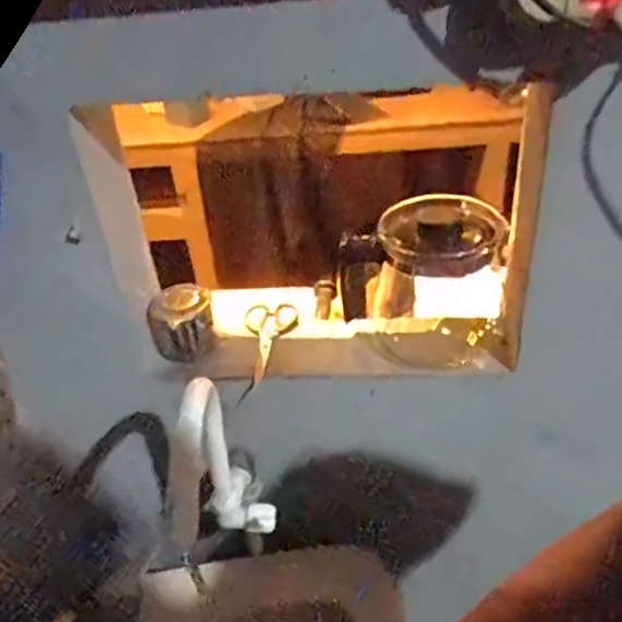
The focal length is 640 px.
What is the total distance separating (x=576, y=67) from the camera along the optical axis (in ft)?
1.530

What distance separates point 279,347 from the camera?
0.741 meters

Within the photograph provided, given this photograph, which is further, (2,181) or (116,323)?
(116,323)

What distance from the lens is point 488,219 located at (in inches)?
26.19

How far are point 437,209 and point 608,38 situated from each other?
0.948 ft

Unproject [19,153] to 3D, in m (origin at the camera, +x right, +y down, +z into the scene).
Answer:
(-0.248, -0.134, 0.544)

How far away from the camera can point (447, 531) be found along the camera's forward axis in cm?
82.5

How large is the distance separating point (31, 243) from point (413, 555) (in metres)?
0.607

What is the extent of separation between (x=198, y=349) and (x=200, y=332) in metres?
0.020

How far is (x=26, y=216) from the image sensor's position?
580mm

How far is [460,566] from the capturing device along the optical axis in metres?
0.836

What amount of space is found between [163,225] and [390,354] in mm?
1511

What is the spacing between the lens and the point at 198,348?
2.405ft

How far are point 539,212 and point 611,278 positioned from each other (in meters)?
0.102

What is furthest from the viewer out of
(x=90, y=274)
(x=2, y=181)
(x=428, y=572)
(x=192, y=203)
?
(x=192, y=203)

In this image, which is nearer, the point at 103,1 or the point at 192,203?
the point at 103,1

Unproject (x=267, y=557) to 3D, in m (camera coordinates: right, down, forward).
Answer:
(-0.059, 0.338, 0.874)

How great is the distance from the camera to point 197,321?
732 mm

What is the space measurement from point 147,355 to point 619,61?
0.518m

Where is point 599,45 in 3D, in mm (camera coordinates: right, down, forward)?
(197, -181, 437)

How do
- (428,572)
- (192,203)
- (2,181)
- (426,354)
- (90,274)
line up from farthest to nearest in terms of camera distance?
(192,203)
(428,572)
(426,354)
(90,274)
(2,181)

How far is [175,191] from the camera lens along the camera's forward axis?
202.8 centimetres
